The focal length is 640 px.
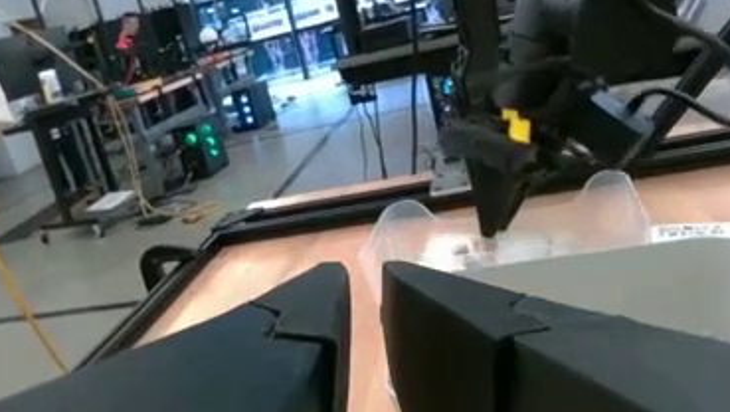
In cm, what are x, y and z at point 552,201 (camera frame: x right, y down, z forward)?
(20.3, -0.6, 72.8)

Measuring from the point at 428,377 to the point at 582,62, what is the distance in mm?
354

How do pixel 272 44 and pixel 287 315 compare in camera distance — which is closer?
pixel 287 315

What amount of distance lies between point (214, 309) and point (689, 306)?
1.466 feet

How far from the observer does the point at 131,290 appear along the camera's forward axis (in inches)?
111.62

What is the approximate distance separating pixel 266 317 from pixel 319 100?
464.5cm

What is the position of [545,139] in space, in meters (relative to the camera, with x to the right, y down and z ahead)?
(0.128, -0.049, 0.477)

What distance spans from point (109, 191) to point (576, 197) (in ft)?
12.21

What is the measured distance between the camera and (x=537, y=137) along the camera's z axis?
47.4cm

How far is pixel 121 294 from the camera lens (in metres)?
2.81

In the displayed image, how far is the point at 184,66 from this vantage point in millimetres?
4372

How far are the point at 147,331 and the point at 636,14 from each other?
544 mm

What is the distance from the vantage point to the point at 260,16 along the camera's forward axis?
454.9cm

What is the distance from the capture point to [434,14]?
1.43 metres

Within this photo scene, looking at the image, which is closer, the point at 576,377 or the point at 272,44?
the point at 576,377

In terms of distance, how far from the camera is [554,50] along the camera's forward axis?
0.45m

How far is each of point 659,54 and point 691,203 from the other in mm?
321

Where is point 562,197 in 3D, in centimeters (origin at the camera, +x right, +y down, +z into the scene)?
(21.6, -1.1, 73.4)

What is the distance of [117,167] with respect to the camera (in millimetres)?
3951

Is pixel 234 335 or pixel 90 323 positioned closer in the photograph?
pixel 234 335

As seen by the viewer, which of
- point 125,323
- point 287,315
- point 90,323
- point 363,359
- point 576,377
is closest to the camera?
point 576,377

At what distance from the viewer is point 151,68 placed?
13.877ft

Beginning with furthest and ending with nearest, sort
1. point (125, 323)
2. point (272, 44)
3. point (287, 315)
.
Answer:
point (272, 44) > point (125, 323) > point (287, 315)
